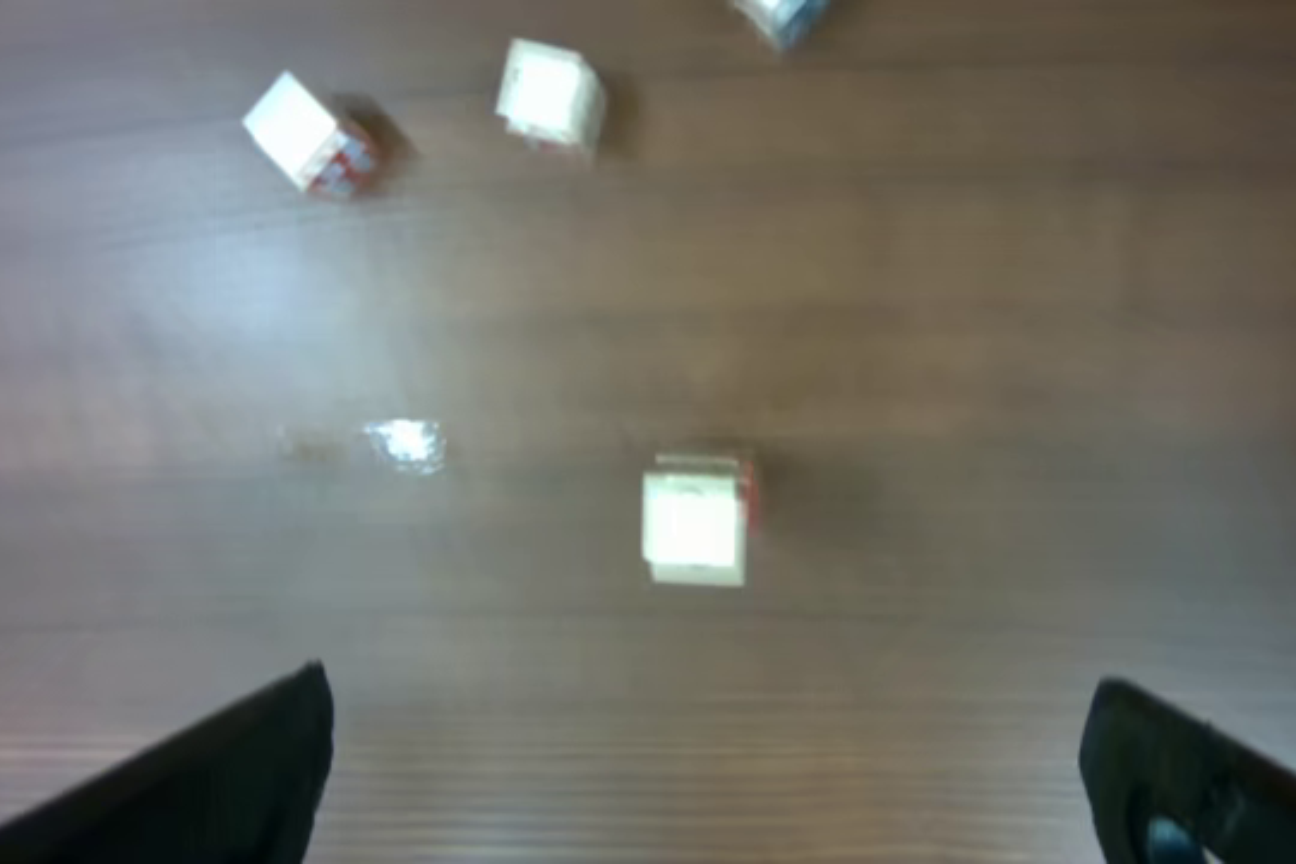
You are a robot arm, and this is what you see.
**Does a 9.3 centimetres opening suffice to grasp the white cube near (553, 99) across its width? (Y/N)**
Y

